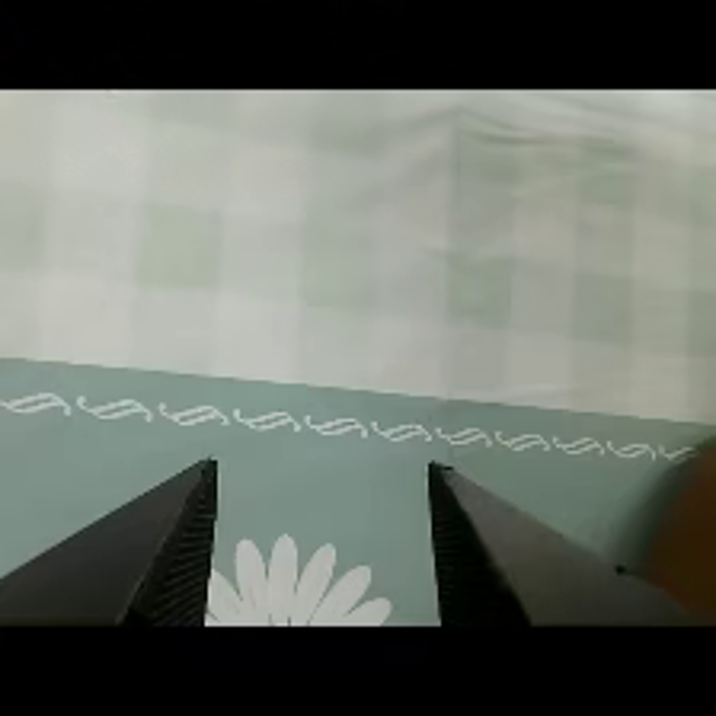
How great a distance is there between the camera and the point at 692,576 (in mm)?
389

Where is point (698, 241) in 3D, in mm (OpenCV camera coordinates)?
(212, -75, 446)

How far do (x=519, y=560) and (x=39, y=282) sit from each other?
293 millimetres

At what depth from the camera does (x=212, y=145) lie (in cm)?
35.9

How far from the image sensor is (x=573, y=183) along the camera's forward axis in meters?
0.42

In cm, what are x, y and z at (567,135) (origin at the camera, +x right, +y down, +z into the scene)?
(12.9, -12.9, 42.2)

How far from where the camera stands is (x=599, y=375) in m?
0.42

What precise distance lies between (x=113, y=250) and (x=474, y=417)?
193mm

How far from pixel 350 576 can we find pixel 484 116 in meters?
0.25

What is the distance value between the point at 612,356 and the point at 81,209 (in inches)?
11.16

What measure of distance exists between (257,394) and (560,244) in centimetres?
18.7

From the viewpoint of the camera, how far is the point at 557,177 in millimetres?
419

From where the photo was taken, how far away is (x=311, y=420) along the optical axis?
0.36 meters

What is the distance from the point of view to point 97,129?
0.34m

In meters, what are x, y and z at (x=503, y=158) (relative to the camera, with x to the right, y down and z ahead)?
(0.090, -0.113, 0.408)

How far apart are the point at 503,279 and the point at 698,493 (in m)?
0.16

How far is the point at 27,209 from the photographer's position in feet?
1.09

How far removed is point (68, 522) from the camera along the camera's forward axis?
0.33 m
